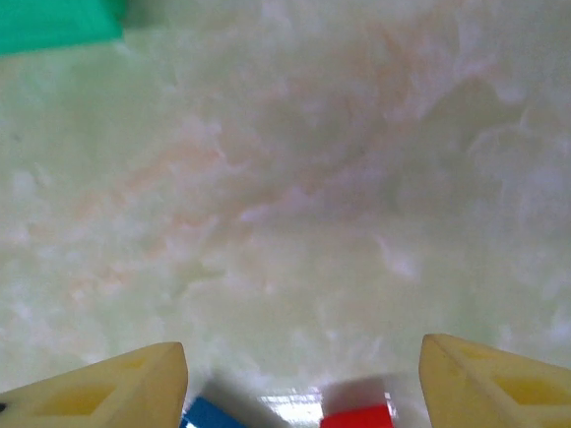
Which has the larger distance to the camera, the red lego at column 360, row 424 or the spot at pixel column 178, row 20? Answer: The spot at pixel column 178, row 20 sits farther back.
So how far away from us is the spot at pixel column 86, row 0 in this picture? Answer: The spot at pixel column 86, row 0 sits about 15.6 cm away.
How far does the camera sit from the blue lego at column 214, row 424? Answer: It's about 17.4 cm away.
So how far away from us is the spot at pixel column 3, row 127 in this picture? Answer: The depth is 20.6 cm.
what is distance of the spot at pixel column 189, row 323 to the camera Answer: 19.1 cm from the camera.
